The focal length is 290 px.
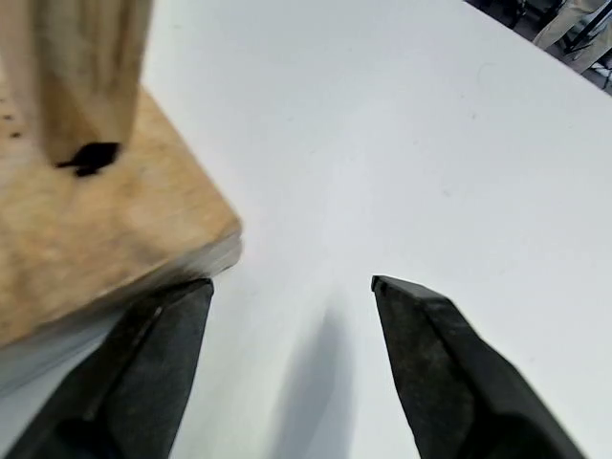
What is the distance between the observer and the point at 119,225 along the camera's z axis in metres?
0.075

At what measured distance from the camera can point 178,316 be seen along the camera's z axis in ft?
0.244

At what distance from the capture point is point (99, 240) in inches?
2.87

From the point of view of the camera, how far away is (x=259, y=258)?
116 millimetres

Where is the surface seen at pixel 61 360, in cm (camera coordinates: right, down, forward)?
(-7.1, 3.1, 8.7)

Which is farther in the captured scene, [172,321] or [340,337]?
[340,337]

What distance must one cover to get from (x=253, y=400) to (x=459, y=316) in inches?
2.71

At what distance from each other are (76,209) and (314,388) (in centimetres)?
9.0

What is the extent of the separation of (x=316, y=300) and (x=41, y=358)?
86 mm

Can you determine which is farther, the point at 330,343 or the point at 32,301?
the point at 330,343

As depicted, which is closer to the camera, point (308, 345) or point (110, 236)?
point (110, 236)

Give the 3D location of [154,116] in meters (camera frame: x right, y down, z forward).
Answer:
(-0.047, -0.045, 0.094)

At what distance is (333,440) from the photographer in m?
0.099

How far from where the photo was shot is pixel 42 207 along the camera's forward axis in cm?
7.2

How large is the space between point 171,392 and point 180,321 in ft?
0.054

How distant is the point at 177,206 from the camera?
8.2 centimetres

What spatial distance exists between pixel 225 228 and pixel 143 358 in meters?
0.039

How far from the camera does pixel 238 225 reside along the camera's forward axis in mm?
86

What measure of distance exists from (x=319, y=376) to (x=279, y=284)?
3.7cm

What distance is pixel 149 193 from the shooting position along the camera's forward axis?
0.266 ft

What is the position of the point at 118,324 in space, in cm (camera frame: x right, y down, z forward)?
(-3.9, 1.5, 6.3)
